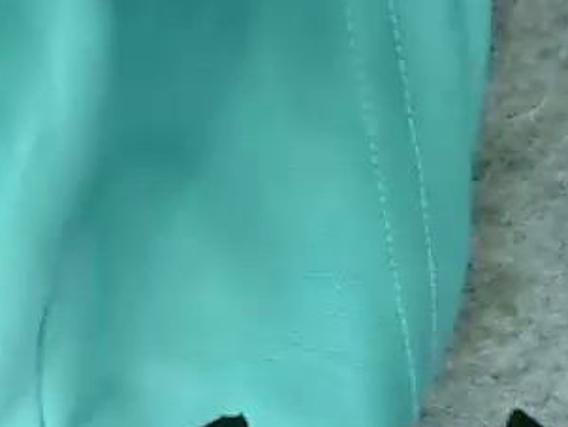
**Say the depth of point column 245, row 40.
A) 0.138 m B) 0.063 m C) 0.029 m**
A)

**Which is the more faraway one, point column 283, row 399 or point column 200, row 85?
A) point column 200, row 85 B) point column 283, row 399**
B)

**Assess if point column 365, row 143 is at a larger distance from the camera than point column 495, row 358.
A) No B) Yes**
A)

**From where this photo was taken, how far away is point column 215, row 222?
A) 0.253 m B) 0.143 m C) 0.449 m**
B)

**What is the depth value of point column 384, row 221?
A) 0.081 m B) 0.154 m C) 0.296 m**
B)

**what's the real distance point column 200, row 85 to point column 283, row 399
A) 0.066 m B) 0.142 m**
A)

